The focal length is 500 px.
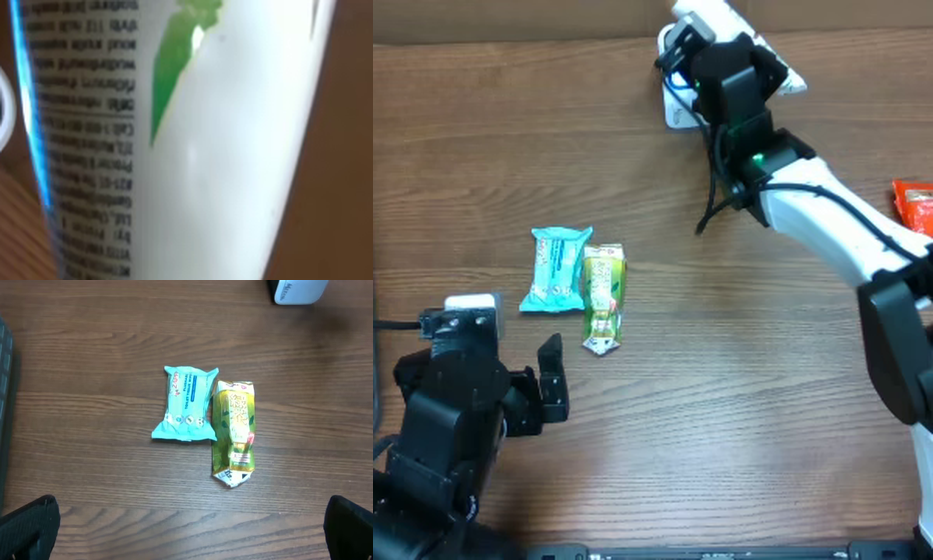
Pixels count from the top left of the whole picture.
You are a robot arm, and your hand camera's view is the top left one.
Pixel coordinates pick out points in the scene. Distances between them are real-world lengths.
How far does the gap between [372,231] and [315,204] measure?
1.47 inches

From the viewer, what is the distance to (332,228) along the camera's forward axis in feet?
0.96

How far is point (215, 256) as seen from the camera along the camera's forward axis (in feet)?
0.19

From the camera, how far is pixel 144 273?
5.7 cm

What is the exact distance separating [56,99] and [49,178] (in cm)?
1.0

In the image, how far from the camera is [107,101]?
0.179 feet

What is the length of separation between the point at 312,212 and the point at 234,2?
25.1cm

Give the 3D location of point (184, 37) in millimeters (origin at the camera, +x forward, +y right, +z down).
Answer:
(53, 0, -11)

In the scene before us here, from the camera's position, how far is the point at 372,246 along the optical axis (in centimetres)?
29.6

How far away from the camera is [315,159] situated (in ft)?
0.88

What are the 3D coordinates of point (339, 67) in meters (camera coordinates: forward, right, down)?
(0.236, 0.071, -0.033)

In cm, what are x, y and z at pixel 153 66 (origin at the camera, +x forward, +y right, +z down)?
(5.3, -0.4, -0.8)

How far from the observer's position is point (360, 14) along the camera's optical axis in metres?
0.22

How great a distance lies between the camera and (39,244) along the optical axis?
0.985ft

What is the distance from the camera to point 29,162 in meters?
0.30

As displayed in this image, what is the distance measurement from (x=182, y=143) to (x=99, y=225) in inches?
0.54
